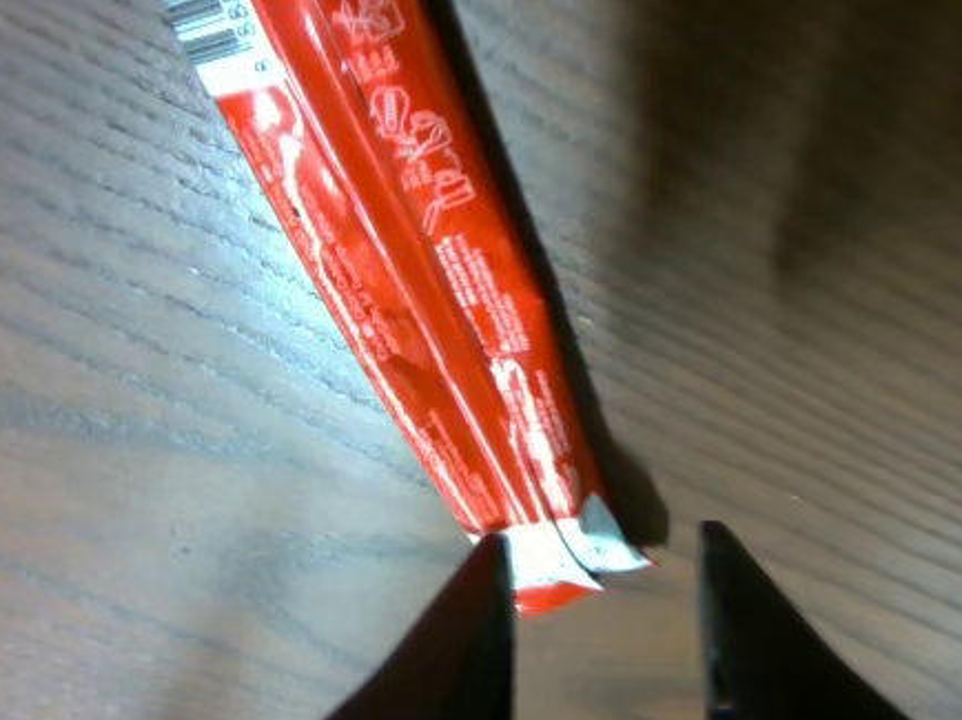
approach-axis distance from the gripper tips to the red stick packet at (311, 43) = 0.019 m.
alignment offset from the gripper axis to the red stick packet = 0.033 m left / 0.066 m up.
